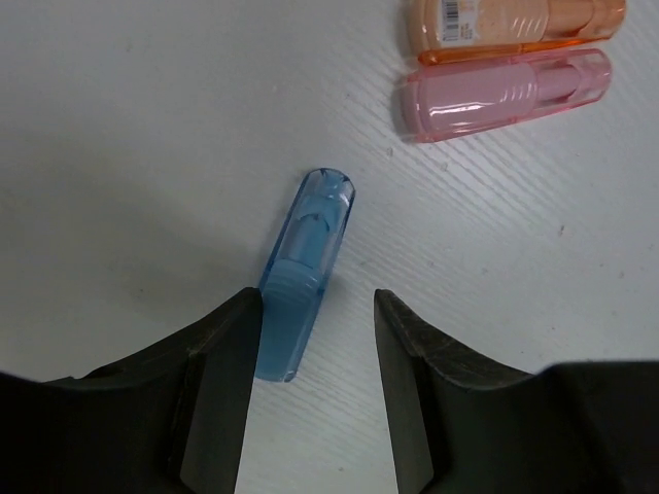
If I push the pink highlighter seen at (505, 93) from its left side, will it move toward the centre or away from the centre of the photo?

Away from the centre

In an unmirrored copy of the camera image, which side of the pink highlighter seen at (505, 93) would the small translucent blue highlighter seen at (304, 272) appear on: right or left?

Left

